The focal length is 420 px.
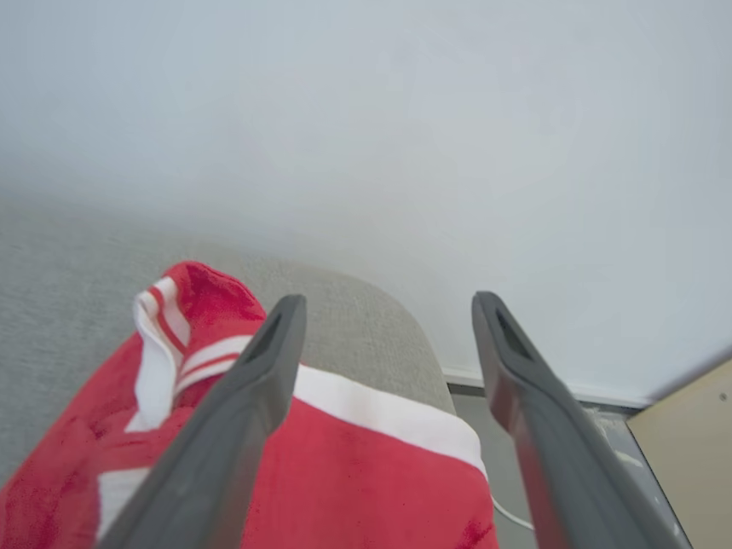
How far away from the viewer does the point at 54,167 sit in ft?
1.216

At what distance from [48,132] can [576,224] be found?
506 millimetres

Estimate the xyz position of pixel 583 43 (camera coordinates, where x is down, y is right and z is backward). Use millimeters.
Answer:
(-192, 180, -336)

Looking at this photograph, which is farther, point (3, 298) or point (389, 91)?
point (389, 91)

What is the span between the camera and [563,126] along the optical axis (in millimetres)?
382

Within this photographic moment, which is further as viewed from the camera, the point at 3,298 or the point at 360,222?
the point at 360,222

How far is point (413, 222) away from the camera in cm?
44.1

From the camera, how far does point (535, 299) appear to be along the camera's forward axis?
0.536m

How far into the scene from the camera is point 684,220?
1.547 feet

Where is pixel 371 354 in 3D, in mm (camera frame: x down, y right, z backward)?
(56, 4, -293)

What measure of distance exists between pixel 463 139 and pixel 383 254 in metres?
0.147

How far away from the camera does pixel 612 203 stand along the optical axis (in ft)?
1.458

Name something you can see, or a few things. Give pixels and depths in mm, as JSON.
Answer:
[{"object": "pale wall", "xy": [404, 125], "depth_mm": 372}]

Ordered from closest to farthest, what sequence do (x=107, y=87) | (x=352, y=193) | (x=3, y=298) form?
1. (x=3, y=298)
2. (x=107, y=87)
3. (x=352, y=193)

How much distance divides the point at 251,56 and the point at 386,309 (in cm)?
21.8

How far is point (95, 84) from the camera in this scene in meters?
0.332

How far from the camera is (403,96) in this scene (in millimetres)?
356

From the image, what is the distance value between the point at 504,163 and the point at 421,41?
13.9 centimetres
